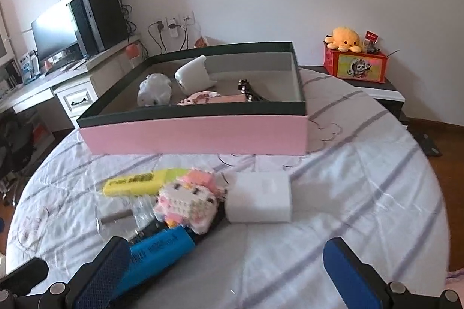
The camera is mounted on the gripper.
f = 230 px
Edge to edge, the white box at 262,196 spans 5cm.
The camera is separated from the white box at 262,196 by 17cm.
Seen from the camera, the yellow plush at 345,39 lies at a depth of 86cm.
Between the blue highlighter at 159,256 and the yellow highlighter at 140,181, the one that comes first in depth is the blue highlighter.
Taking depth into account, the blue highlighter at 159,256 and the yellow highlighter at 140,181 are 9cm apart.
